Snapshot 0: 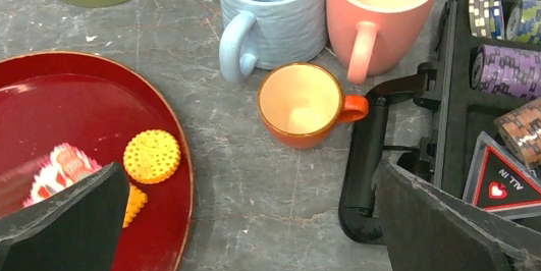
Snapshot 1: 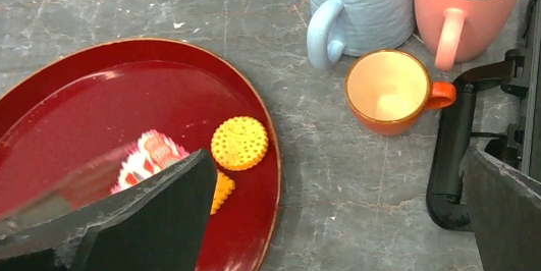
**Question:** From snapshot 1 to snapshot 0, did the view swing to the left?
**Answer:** no

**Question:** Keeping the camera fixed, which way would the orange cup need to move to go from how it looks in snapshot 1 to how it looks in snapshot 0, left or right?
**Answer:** left

